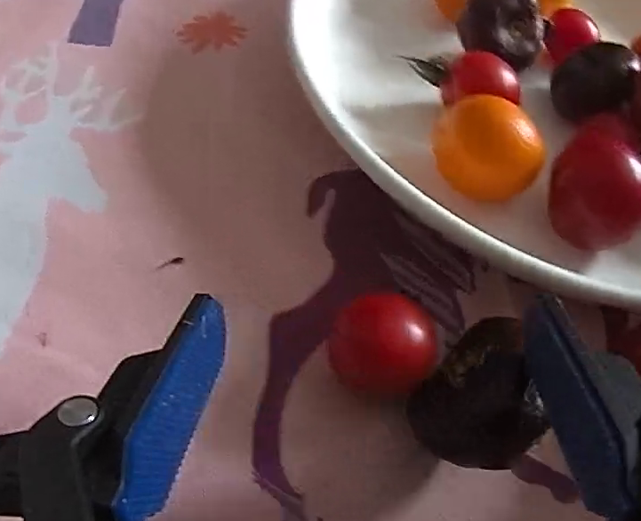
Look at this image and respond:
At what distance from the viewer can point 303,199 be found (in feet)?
0.63

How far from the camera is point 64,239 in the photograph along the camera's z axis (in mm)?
172

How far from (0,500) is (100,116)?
17.0 centimetres

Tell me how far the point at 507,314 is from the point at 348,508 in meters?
0.08

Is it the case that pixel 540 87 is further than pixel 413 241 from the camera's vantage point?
Yes

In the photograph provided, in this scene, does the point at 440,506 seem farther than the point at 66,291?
No

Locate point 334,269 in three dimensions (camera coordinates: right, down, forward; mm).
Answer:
(5, 3, 178)

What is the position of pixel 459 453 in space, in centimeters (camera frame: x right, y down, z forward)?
(3.3, 5.0, 12.9)

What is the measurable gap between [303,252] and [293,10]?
3.68 inches

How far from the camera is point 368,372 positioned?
14.1cm

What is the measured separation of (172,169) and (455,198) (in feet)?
0.34

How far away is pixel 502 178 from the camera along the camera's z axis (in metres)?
0.17

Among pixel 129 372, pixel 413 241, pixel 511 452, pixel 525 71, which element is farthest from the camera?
pixel 525 71

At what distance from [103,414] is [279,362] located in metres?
0.08

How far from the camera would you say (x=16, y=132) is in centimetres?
19.4

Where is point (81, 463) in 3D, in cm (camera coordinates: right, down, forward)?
(-3.5, 3.1, 7.2)

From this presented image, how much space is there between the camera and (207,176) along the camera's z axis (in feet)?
0.64

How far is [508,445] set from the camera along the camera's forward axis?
0.405 feet

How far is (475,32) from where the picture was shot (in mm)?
215

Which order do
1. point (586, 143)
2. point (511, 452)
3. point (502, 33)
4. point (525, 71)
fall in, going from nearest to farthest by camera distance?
1. point (511, 452)
2. point (586, 143)
3. point (502, 33)
4. point (525, 71)

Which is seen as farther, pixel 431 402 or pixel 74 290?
pixel 74 290

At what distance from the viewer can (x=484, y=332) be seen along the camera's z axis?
13.1cm

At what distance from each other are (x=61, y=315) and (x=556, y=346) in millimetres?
139
